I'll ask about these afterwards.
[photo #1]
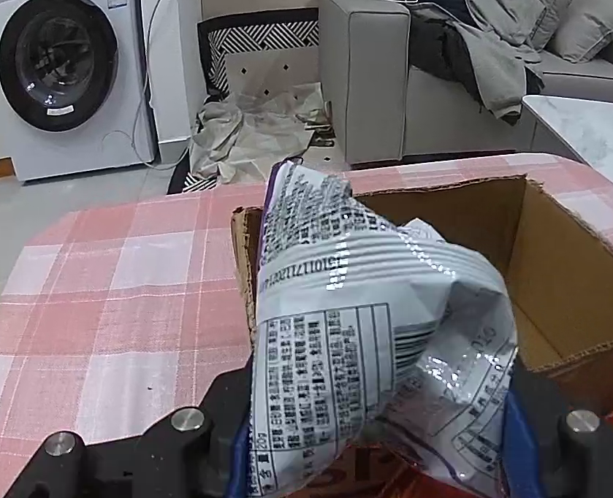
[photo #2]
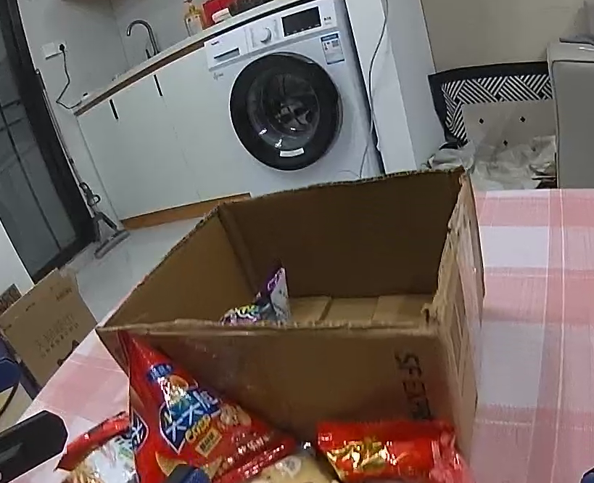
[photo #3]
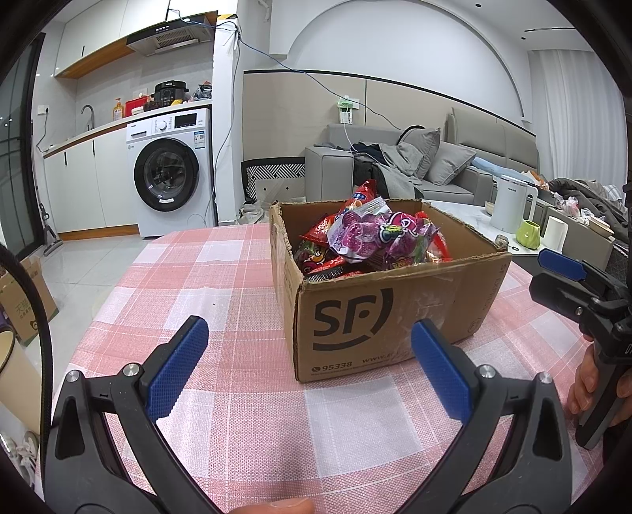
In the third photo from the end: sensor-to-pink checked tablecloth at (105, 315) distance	16.0 inches
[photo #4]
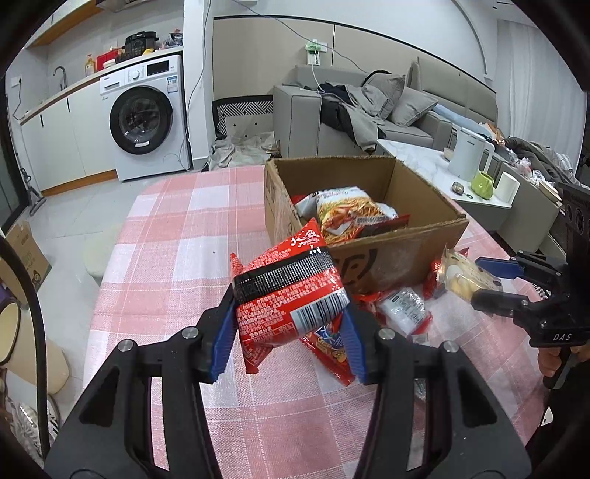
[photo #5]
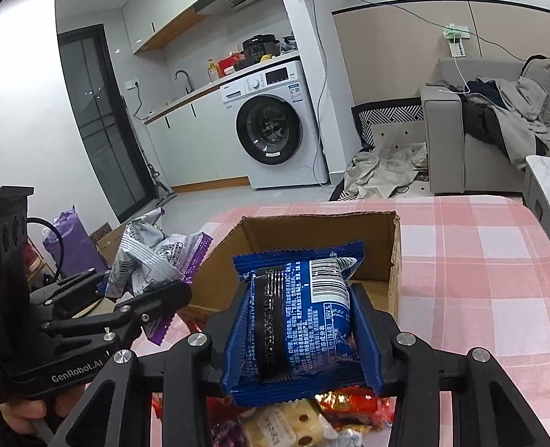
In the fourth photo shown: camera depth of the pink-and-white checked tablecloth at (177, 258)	13.0 inches
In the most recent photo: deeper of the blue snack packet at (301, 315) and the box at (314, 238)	the box
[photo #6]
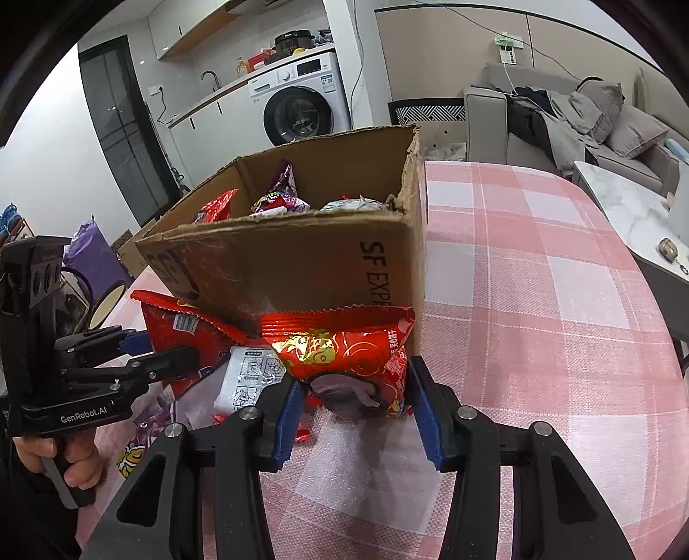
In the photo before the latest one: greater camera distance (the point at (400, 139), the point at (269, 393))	the point at (400, 139)
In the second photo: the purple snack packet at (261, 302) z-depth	11.3 inches
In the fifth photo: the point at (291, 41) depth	62.7 inches
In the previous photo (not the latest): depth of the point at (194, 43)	93.1 inches
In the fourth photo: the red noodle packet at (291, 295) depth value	3.8 inches
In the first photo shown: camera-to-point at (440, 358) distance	3.8 inches
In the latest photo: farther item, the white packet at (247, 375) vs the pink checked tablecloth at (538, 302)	the pink checked tablecloth
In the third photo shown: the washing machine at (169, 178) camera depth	65.5 inches
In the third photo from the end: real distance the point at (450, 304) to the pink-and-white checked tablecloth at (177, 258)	16.6 inches
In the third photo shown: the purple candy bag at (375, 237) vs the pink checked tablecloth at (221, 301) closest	the purple candy bag
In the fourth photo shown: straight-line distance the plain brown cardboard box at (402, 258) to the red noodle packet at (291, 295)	7.2 inches
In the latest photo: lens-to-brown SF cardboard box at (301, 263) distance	4.5 inches
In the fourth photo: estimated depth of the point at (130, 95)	46.6 inches
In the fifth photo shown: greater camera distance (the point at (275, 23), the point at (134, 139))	the point at (134, 139)
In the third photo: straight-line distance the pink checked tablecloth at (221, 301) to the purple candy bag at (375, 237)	9.2 inches
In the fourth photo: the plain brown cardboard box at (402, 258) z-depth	9.1 inches
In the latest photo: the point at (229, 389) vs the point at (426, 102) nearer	the point at (229, 389)
